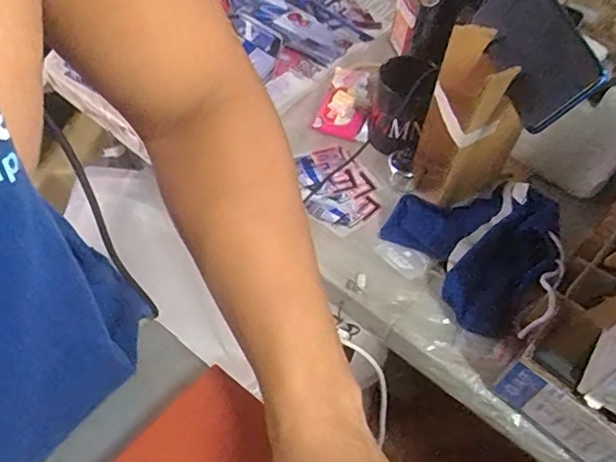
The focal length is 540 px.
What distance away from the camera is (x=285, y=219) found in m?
0.32

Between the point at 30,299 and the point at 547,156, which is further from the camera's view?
the point at 547,156

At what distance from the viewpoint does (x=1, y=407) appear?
0.795 ft

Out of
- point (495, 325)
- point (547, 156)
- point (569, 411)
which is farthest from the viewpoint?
point (547, 156)

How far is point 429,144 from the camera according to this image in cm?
65.4

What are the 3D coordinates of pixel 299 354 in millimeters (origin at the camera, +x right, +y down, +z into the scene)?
(-5, 69, 304)

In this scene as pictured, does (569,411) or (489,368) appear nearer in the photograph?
(569,411)

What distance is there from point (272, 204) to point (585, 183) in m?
0.50

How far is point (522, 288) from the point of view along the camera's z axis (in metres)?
0.52

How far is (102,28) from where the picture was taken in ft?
0.81

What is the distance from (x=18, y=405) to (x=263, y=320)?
126mm

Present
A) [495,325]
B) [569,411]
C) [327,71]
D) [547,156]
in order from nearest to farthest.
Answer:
[569,411] → [495,325] → [547,156] → [327,71]

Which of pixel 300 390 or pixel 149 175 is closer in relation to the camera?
pixel 300 390

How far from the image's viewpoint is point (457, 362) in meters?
0.53

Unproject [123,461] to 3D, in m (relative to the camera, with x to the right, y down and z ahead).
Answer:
(-0.115, 0.144, 0.339)

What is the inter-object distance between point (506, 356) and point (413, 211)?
0.600 feet

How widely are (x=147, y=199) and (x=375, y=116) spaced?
0.42m

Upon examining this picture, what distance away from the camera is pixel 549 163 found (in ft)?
2.23

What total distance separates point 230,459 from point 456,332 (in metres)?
0.29

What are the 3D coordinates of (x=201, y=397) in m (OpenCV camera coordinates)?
(-0.071, 0.111, 0.364)

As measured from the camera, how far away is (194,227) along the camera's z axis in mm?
326

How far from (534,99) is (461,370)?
260mm

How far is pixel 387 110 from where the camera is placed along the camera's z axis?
2.219ft
